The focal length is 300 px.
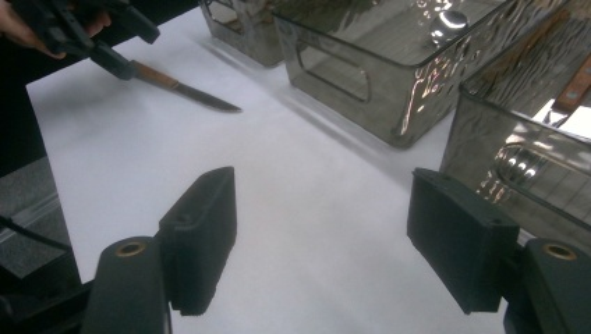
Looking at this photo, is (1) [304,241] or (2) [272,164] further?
(2) [272,164]

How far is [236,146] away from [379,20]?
23.8cm

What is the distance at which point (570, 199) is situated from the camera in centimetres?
14.8

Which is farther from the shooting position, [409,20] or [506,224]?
[409,20]

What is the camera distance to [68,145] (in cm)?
32.5

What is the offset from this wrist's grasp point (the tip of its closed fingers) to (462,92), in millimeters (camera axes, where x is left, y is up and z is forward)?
(-81, 47, 49)

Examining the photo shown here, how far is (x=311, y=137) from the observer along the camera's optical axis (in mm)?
268

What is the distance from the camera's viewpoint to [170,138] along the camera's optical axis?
0.301m

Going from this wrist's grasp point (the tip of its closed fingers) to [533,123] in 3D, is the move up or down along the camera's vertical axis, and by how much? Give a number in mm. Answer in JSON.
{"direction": "up", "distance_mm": 27}

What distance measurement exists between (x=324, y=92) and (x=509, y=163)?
157 millimetres

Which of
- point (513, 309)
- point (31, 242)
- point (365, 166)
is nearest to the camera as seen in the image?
point (513, 309)

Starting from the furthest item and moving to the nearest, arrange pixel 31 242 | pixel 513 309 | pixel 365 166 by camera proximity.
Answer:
pixel 31 242 > pixel 365 166 > pixel 513 309

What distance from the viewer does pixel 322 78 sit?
10.39 inches

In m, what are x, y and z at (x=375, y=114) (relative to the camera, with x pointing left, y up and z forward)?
(-0.062, 0.040, 0.234)

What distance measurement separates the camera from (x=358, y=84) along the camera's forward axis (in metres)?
0.239

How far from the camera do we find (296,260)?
19.9 cm

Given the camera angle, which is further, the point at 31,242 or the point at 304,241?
the point at 31,242

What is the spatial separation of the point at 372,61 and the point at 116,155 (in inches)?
10.14

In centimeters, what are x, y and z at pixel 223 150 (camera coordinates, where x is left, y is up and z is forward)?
(6.5, 1.5, 27.7)

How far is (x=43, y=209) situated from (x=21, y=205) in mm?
126

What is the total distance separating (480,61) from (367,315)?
8.05 inches

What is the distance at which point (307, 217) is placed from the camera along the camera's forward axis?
8.59 inches

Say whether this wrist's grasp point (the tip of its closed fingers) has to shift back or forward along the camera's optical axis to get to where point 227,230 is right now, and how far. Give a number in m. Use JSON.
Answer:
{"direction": "back", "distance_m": 0.023}

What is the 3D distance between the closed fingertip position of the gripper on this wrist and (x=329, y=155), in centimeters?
14.1

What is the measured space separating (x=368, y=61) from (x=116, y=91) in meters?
0.327

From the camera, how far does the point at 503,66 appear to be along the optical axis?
18.3 centimetres

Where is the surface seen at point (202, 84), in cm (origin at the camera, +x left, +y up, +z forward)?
(10.8, 9.7, 35.5)
